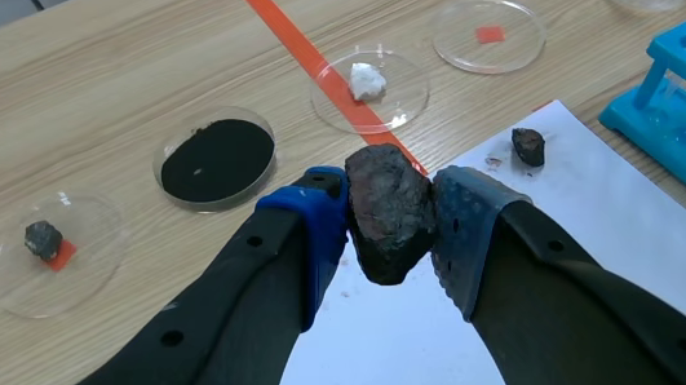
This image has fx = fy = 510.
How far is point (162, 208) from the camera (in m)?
0.343
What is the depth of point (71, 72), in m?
0.436
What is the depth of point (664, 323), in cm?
7.2
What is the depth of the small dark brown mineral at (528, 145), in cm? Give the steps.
True span ~ 2.3 cm
Opposite edges: (528, 129), (528, 164)
Span in pixels = 164 - 129 = 35 px
Depth = focal length * true span / span in pixels = 510 * 2.3 / 35 = 33.5 cm
